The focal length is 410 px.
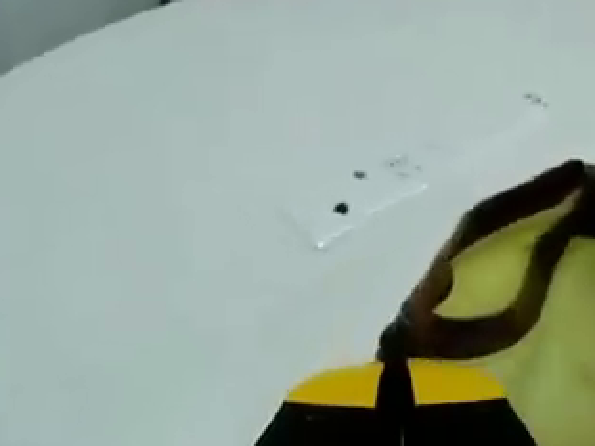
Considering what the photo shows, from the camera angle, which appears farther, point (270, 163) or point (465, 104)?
point (465, 104)

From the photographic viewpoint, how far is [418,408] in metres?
0.080

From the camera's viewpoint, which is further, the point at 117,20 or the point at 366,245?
the point at 117,20

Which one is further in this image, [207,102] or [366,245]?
[207,102]

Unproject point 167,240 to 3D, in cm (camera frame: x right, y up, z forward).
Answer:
(-8.6, -1.3, 25.9)

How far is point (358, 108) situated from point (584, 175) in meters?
0.214

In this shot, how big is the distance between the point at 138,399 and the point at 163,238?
108 millimetres

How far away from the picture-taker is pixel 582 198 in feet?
0.577

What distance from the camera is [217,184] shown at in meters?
0.289

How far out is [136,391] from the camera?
19.0cm

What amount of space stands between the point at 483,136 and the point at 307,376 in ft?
0.742

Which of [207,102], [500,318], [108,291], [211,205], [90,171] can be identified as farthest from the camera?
[207,102]

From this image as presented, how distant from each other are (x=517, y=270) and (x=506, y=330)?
0.033 m

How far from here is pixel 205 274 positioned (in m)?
0.237

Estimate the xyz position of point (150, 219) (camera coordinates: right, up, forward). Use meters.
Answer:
(-0.104, 0.001, 0.273)

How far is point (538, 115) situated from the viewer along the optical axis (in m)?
0.305

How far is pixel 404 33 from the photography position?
44.0 cm

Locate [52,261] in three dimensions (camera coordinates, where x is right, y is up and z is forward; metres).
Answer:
(-0.180, -0.032, 0.256)

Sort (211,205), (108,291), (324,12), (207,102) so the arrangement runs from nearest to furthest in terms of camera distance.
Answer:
(108,291) → (211,205) → (207,102) → (324,12)

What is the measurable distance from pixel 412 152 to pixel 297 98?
4.88 inches

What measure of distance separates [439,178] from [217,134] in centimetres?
18.3

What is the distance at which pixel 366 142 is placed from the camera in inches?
11.90

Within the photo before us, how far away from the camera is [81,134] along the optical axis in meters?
0.364
